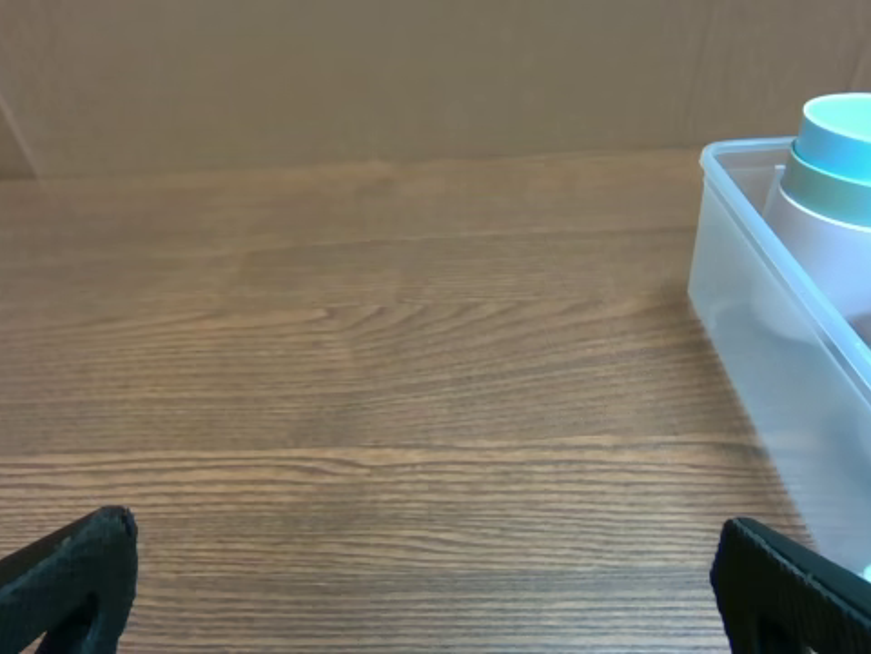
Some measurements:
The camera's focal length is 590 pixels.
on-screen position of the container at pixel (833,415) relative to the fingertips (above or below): above
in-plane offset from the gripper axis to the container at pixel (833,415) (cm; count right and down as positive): (15.8, 5.8)
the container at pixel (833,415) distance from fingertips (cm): 20.6
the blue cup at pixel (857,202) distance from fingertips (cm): 28.7
